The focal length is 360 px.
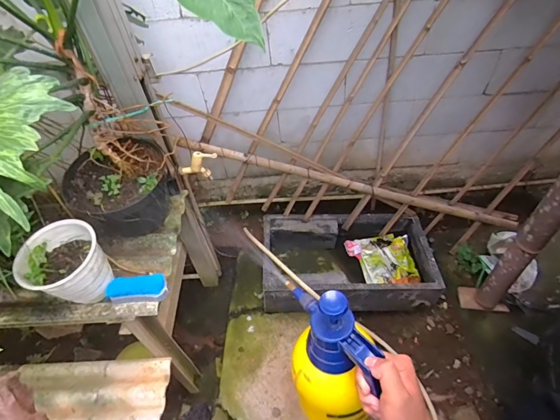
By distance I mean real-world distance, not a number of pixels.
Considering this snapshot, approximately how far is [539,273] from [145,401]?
1.728 m

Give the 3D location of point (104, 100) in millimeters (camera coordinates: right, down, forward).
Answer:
(-464, -289, 961)

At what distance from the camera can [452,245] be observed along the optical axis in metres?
1.800

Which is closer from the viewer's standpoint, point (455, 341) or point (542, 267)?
point (455, 341)

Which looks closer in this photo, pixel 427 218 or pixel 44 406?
pixel 44 406

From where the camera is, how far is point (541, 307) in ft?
4.874

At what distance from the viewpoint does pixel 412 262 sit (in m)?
1.702

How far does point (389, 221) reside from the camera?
5.747ft

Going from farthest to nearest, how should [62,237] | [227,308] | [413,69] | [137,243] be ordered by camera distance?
[227,308] > [413,69] > [137,243] > [62,237]

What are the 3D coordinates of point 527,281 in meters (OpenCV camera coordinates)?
(1.122, 0.324, 1.578)

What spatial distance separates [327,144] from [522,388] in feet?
4.146

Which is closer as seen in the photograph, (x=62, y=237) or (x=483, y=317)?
(x=62, y=237)

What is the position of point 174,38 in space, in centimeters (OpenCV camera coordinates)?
(-41.9, -68.1, 143.4)

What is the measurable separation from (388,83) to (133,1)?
1.024 metres

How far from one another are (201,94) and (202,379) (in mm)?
1223

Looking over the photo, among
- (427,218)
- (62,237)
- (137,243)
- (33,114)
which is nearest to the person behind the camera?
(33,114)

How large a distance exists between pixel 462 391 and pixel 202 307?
46.44 inches

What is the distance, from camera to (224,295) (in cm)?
174.8

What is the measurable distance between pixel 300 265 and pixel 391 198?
21.60 inches

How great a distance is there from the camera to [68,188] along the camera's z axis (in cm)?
101.0

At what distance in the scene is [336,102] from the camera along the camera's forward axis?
1526 mm

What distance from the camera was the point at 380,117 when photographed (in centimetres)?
156.9

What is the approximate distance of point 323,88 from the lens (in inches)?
58.77
